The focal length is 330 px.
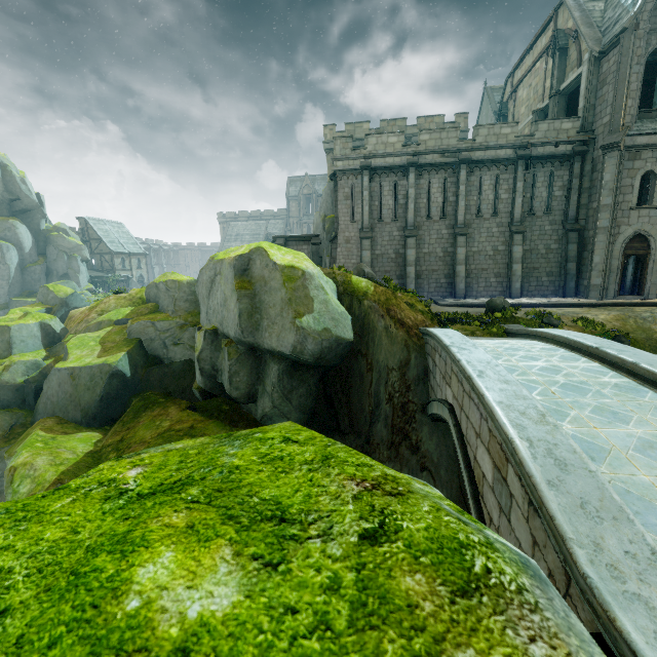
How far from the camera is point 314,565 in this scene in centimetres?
76

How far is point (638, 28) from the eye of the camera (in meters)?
16.8

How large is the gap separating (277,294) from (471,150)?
59.4ft

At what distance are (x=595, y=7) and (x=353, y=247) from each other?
21604mm

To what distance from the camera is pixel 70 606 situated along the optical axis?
0.73 metres

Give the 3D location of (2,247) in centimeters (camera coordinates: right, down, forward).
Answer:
(-3835, -948, 3866)

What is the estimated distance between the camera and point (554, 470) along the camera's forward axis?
139 inches

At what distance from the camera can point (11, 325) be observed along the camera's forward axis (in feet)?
59.8

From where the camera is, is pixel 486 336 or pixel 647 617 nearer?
pixel 647 617

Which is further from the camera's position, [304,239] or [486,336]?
[304,239]

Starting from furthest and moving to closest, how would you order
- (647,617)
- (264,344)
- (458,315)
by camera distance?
(458,315) → (264,344) → (647,617)

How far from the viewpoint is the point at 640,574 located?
2.59 meters

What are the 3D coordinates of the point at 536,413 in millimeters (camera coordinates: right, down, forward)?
(2855, 1163, 4512)

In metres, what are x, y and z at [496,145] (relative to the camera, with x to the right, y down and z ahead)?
(10.44, -11.40, 20.44)

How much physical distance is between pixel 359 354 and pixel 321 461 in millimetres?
11331

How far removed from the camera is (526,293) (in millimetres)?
21828

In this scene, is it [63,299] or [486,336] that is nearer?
[486,336]

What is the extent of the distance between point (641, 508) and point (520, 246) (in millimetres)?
21043

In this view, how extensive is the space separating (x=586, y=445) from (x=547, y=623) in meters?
4.77

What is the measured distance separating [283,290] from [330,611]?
31.6 ft

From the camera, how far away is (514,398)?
490cm

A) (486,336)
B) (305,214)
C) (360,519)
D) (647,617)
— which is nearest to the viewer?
(360,519)

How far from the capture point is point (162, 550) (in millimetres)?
813
